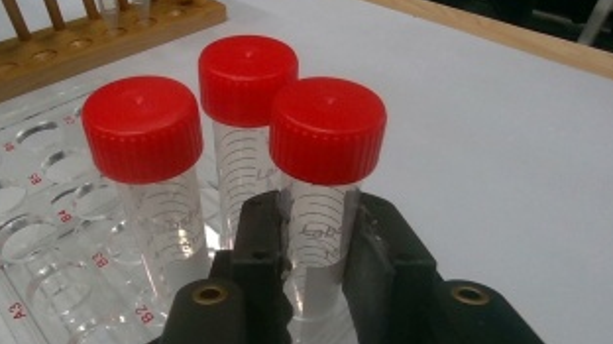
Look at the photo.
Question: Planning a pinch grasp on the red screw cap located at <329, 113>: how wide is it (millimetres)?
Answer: 16 mm

